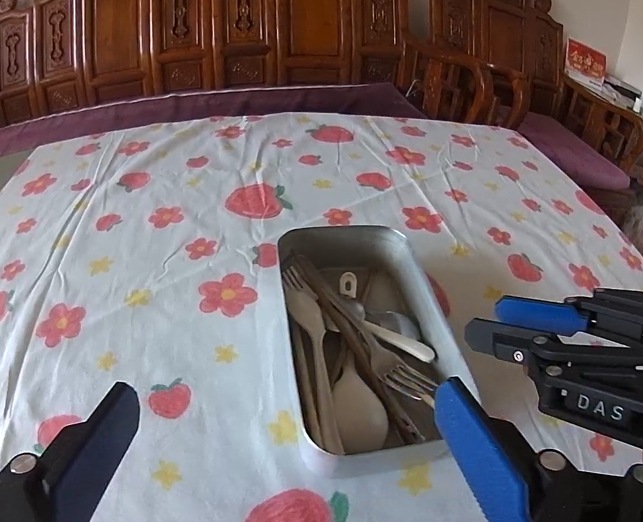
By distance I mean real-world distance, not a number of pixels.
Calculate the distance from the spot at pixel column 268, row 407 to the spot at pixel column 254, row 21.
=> 126.4 cm.
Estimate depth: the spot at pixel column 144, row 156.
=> 54.4 cm.
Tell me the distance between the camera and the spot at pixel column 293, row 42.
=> 115.2 cm.
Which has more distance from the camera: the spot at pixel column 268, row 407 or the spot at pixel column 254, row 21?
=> The spot at pixel column 254, row 21.
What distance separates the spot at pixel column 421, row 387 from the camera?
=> 27.1 cm.
